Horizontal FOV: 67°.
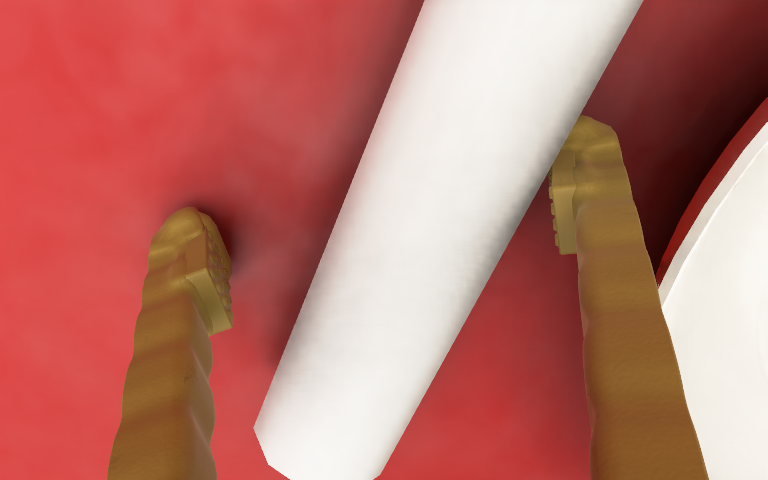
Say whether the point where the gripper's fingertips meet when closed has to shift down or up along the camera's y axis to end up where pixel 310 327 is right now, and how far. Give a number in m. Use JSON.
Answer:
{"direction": "down", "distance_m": 0.035}

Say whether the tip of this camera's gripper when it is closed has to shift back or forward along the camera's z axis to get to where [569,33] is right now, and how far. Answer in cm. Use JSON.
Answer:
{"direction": "back", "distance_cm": 6.1}

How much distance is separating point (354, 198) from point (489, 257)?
3.6 cm

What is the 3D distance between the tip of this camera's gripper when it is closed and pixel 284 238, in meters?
0.032

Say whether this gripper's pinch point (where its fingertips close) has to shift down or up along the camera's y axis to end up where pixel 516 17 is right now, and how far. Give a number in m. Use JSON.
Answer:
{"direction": "up", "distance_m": 0.030}

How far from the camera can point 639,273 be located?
9.7 cm

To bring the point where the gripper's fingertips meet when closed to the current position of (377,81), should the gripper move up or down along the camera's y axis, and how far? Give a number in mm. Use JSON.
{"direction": "up", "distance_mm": 31}

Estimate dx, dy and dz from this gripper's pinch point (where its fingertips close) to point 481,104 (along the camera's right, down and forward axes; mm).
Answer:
(21, -15, -56)

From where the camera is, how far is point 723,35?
0.153 meters

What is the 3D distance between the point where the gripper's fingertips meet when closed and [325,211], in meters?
0.017

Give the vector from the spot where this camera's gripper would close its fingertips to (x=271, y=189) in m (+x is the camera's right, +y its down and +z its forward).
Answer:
(-0.032, -0.003, -0.003)

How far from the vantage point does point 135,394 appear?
0.102 meters

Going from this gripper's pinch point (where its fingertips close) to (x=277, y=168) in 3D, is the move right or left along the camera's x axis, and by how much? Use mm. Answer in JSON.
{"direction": "left", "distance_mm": 30}

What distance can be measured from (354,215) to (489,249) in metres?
0.033

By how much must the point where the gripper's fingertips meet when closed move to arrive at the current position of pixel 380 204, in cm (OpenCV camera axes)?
(0.0, 0.4, -4.1)

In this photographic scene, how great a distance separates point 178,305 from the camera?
0.128 meters

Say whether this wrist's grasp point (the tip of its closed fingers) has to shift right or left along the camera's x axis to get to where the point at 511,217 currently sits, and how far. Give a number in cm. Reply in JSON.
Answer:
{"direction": "right", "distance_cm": 3.1}

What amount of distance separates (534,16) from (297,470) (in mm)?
132

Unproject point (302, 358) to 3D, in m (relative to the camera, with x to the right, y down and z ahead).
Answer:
(-0.022, 0.032, 0.156)

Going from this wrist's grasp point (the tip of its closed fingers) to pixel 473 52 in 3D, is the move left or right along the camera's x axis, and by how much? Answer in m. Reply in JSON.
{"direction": "right", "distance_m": 0.019}
